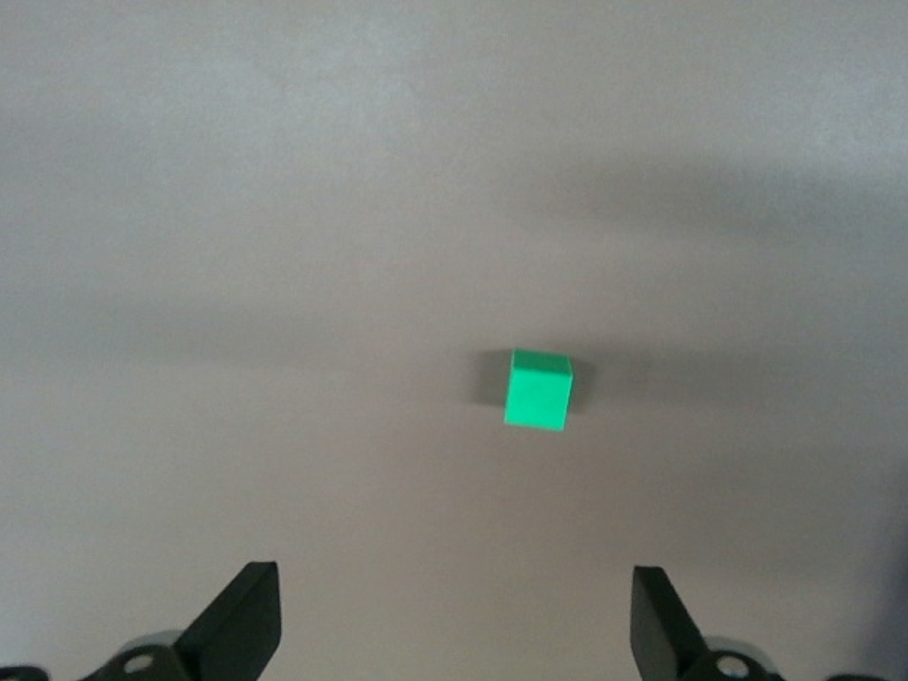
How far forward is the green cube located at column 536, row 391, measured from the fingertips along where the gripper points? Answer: 0.172 m.
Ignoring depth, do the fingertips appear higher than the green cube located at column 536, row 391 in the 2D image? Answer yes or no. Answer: No.
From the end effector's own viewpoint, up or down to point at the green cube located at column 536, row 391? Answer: Up.
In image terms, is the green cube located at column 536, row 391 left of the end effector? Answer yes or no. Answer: No.
